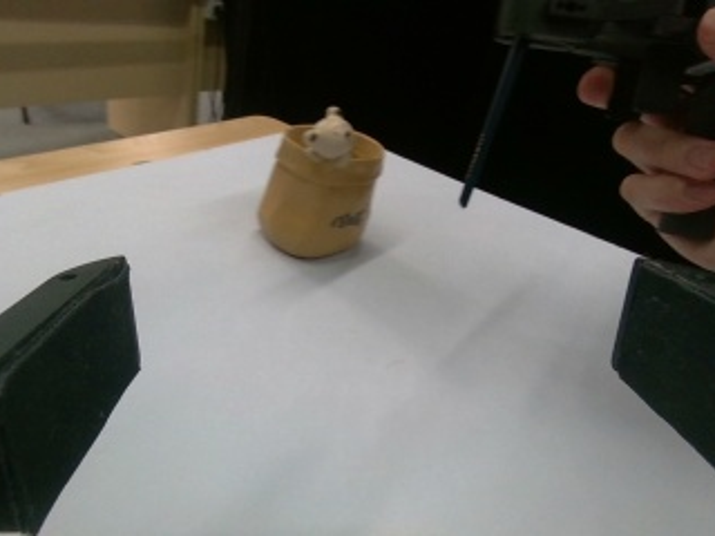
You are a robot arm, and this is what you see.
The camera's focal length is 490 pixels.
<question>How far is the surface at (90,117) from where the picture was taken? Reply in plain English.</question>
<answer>I'd say 223.2 centimeters.</answer>
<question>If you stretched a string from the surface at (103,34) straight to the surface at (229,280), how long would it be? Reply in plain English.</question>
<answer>It's about 154.2 centimeters.</answer>
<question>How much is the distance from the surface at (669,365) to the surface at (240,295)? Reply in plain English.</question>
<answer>Looks like 25.0 centimeters.</answer>
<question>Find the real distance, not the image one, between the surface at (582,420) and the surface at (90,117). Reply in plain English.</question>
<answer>It comes to 254.0 centimeters.</answer>
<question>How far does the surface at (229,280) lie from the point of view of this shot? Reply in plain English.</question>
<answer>Estimated at 31.1 centimeters.</answer>
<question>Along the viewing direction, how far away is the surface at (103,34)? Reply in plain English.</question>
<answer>The surface at (103,34) sits about 146.0 centimeters away.</answer>
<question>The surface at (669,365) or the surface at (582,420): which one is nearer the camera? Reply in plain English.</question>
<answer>The nearer one is the surface at (669,365).</answer>
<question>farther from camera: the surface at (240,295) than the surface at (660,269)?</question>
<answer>Yes.</answer>
